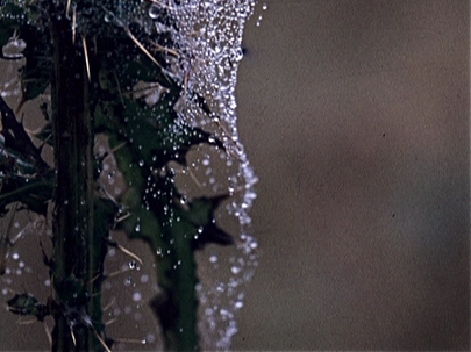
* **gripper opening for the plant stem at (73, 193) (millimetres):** 4
